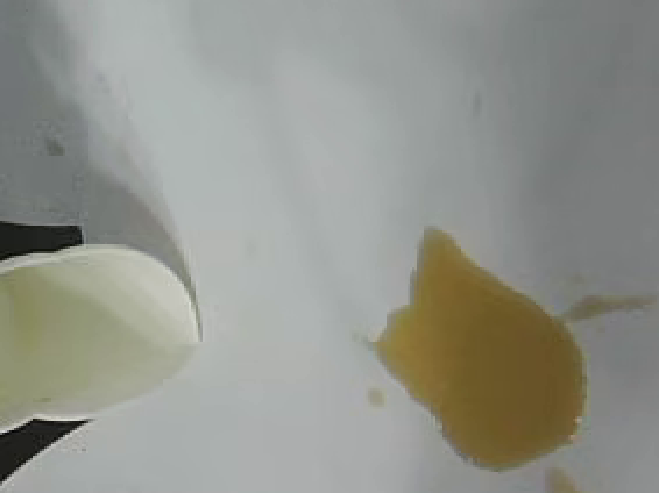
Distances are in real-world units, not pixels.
| distance the point at x=84, y=491 to the point at x=653, y=96 | 8.7 inches |
| stain visible | Y |
